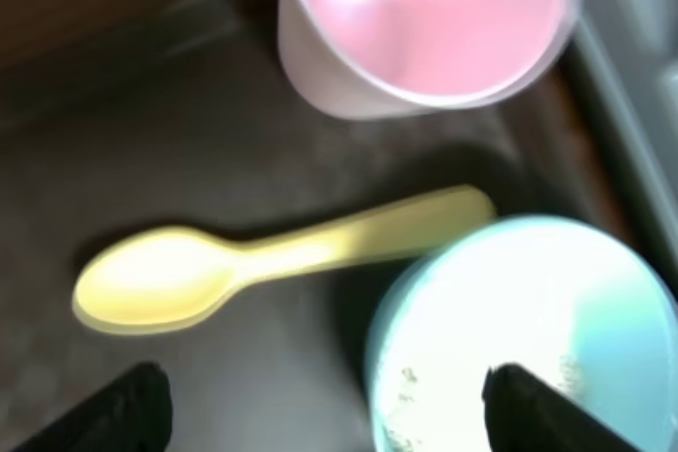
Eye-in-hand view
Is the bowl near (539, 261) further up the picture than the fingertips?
yes
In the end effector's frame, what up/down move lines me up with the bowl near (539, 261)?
3.5 cm down
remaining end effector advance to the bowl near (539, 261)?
10.0 cm
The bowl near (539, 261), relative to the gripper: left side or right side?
right
